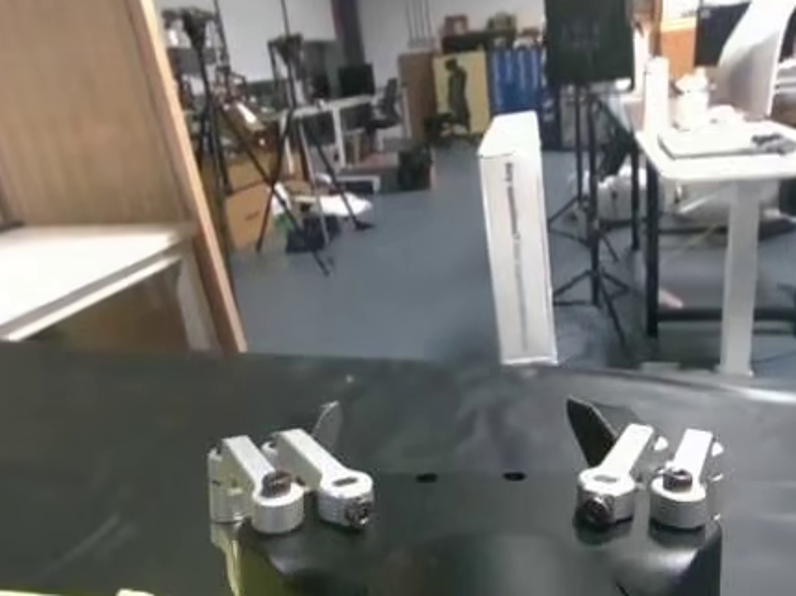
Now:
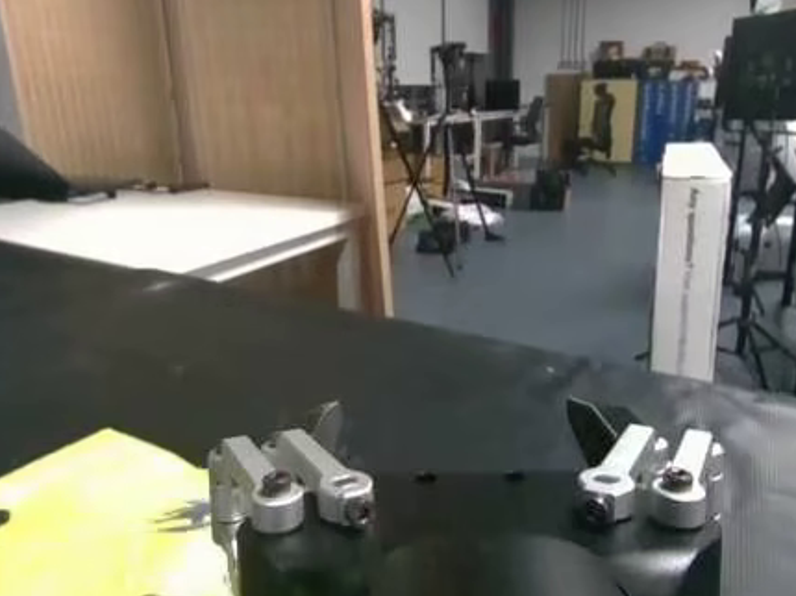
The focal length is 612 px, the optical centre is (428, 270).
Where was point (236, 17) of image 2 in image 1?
[23, 36]
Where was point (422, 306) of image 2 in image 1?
[293, 312]
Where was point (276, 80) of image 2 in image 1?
[83, 100]
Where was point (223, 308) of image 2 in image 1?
[11, 368]
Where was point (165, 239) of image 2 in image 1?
out of view
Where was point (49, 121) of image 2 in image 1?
out of view
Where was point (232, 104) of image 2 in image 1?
[38, 131]
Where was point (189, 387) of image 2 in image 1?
out of view
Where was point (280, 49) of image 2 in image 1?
[80, 66]
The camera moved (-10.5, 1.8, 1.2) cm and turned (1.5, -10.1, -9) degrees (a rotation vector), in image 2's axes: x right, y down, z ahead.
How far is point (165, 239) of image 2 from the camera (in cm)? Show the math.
Same point in image 1: out of view, so can't triangulate
Depth by eye ≈ 109.7 cm
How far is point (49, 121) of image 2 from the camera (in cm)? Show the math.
Same point in image 1: out of view, so can't triangulate
Depth by eye ≈ 179.7 cm
